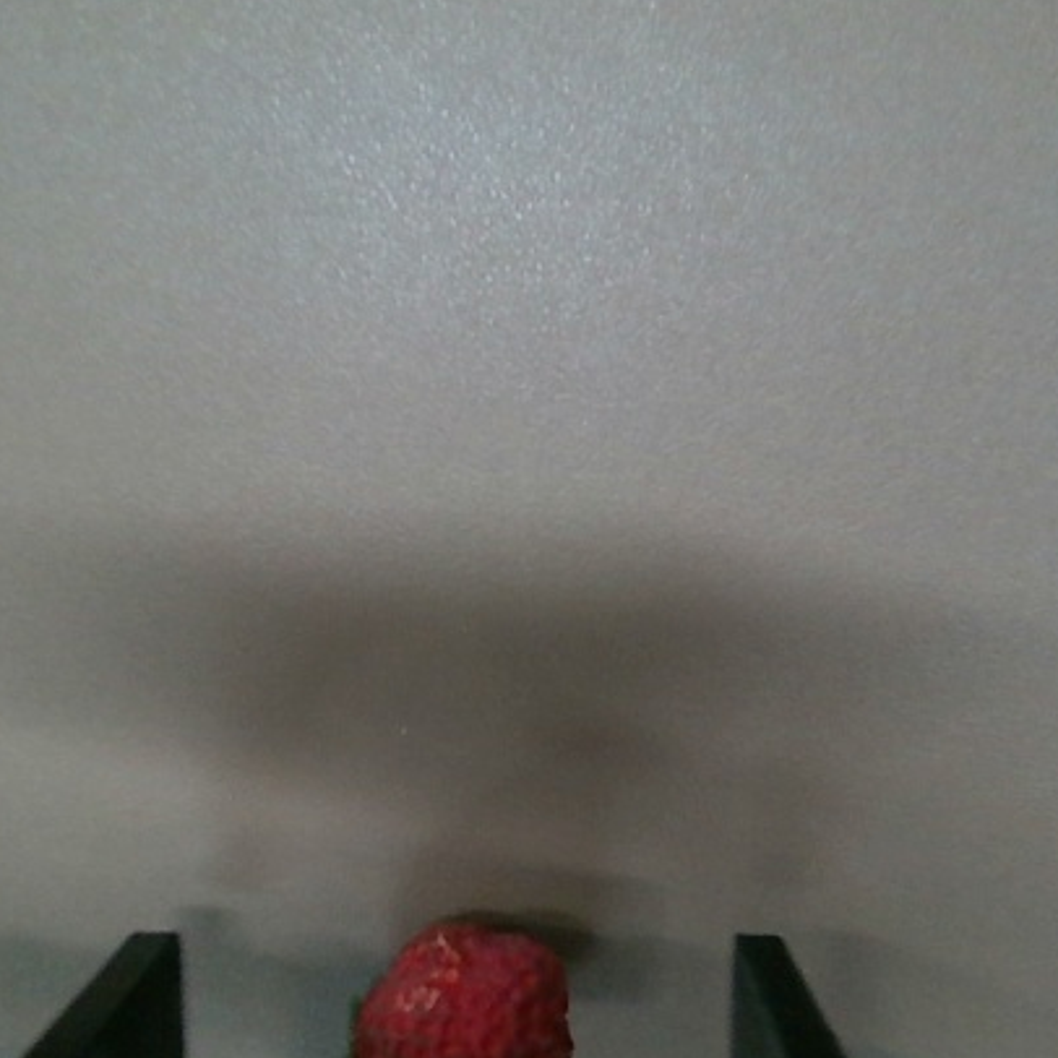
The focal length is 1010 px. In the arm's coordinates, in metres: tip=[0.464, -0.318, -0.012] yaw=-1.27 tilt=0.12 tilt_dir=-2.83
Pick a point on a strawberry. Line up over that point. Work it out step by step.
Strawberry: at (457, 1033)
Spot straight below the gripper: (458, 963)
Gap right in the picture ~ 0.002 m
Gap up in the picture ~ 0.009 m (as if seen from straight overhead; perspective puts the point's pixel below the landing spot)
Picture right, in the arm's axes = (cos(yaw), sin(yaw)) = (cos(-1.27), sin(-1.27)) = (0.296, -0.955)
Picture up, in the arm's axes = (-sin(yaw), cos(yaw)) = (0.955, 0.296)
Move = gap right * picture right + gap up * picture up = 0.002 * (0.296, -0.955) + 0.009 * (0.955, 0.296) = (0.009, 0.001) m
New position = tip + move = (0.464, -0.318) + (0.009, 0.001) = (0.473, -0.317) m
Distance to move = sqrt(0.009**2 + 0.001**2) = 0.009 m
Already lined up (within 0.02 m)? 0.009 < 0.02, so yes
